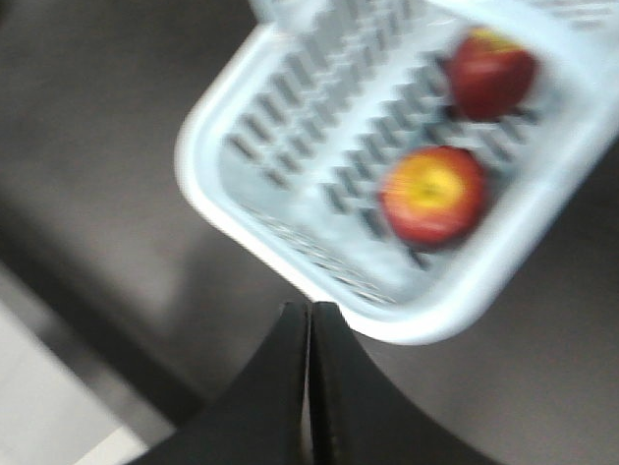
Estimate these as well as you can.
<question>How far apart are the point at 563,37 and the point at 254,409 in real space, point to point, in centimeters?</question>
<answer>Estimated: 23.2 cm.</answer>
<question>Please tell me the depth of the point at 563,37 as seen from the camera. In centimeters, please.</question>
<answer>22.8 cm, roughly.</answer>
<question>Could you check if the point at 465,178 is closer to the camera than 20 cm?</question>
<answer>no</answer>
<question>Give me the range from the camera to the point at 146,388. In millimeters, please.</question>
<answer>Looks like 378 mm.</answer>
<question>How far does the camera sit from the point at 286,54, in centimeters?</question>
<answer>Its depth is about 31.1 cm.</answer>
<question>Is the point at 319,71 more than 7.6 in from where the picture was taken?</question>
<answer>yes</answer>
